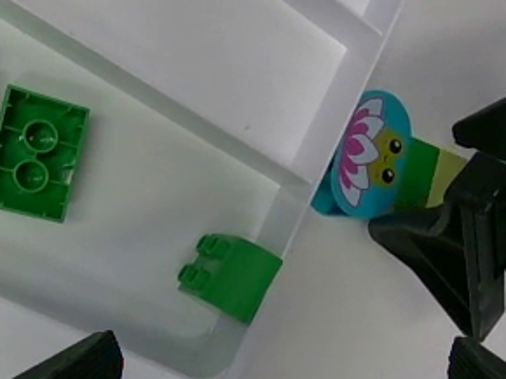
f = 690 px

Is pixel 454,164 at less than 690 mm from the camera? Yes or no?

yes

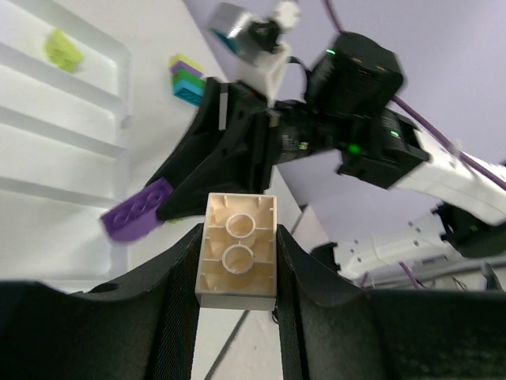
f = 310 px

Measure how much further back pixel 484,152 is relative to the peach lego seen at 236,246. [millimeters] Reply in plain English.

The range offset of pixel 484,152 beyond the peach lego seen at 236,246 is 557 mm.

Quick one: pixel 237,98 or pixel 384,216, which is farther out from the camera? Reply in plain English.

Of the two, pixel 384,216 and pixel 237,98, the farther is pixel 384,216.

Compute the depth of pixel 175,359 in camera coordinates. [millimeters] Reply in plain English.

The depth of pixel 175,359 is 86 mm.

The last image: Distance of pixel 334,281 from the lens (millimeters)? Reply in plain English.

In camera coordinates, pixel 334,281 has a depth of 83 mm.

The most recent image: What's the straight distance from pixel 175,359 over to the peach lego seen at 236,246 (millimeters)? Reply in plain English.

The distance separating pixel 175,359 and the peach lego seen at 236,246 is roughly 48 mm.

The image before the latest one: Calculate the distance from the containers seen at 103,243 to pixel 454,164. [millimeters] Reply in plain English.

Measured in 3D, the distance from the containers seen at 103,243 to pixel 454,164 is 179 mm.

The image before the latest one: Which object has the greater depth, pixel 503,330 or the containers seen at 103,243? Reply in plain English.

Of the pair pixel 503,330 and the containers seen at 103,243, the one farther out is pixel 503,330.

